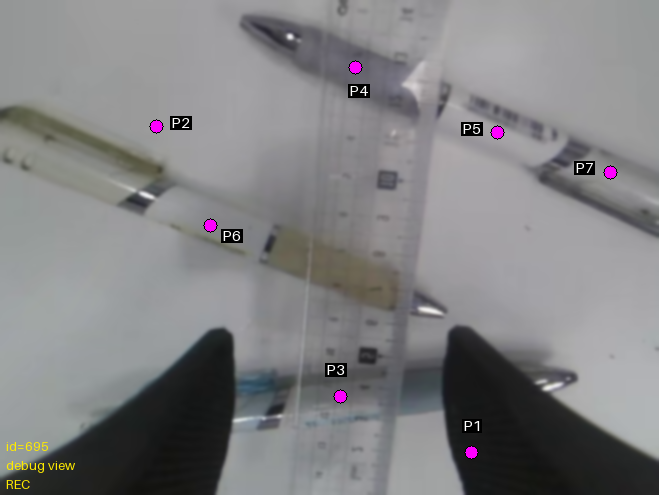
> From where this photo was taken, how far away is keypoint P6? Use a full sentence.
Keypoint P6 has a depth from the camera of 132 millimeters.
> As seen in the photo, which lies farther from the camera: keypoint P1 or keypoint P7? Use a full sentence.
Measured from the camera, the farther of keypoint P1 and keypoint P7 is keypoint P7.
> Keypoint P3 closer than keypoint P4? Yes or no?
No
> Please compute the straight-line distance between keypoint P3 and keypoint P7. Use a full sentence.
The vector from keypoint P3 to keypoint P7 has a length of 93 millimeters.
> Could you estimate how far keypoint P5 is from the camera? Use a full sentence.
From where the picture was taken, keypoint P5 is about 126 millimeters away.
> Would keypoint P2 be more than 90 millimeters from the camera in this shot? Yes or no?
Yes
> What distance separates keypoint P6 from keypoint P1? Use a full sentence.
The straight-line distance between keypoint P6 and keypoint P1 is 81 millimeters.
